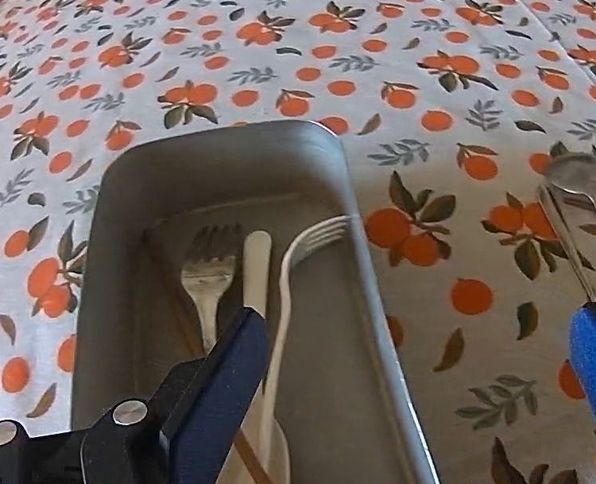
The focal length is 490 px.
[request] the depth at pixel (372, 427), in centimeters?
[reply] It's about 19.8 cm away.
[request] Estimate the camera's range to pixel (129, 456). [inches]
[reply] Pixel (129, 456) sits about 3.0 in away.
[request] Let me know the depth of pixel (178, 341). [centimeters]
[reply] 23.3 cm from the camera.
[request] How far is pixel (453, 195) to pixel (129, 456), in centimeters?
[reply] About 23.7 cm, straight-line.
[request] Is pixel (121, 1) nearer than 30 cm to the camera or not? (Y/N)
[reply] N
